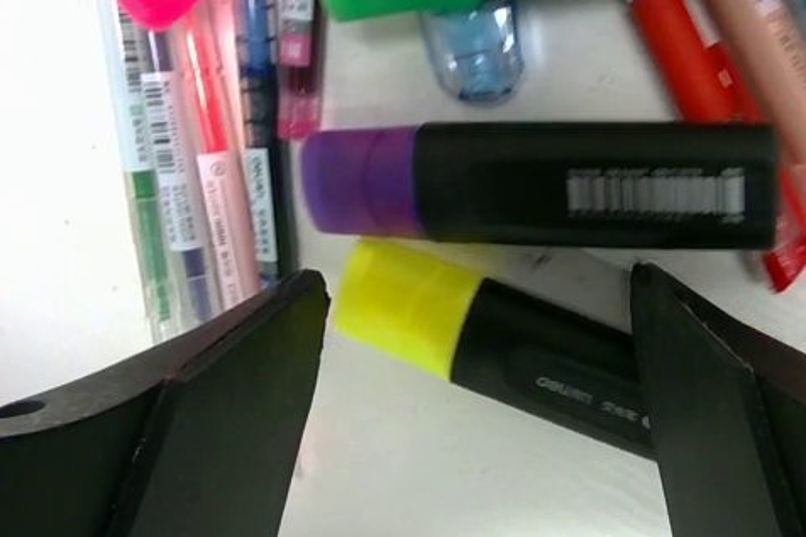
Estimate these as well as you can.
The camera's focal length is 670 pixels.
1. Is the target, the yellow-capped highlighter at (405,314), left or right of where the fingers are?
Looks like left.
